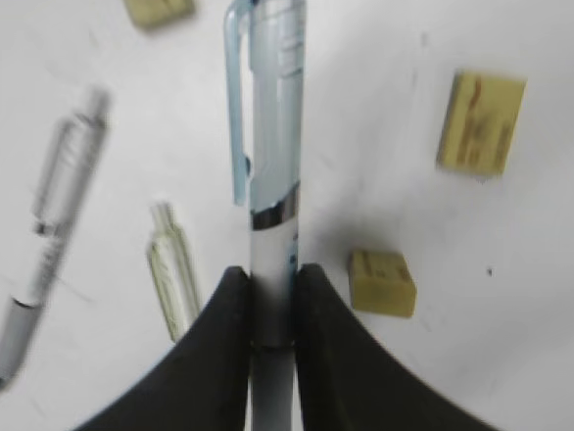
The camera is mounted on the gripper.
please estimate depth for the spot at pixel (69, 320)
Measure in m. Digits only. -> 0.226
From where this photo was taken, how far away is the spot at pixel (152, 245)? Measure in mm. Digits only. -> 212
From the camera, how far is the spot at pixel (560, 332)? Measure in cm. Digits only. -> 20.4
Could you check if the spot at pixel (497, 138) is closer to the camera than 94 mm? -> no
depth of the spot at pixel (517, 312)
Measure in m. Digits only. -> 0.204
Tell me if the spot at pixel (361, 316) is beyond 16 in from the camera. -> no
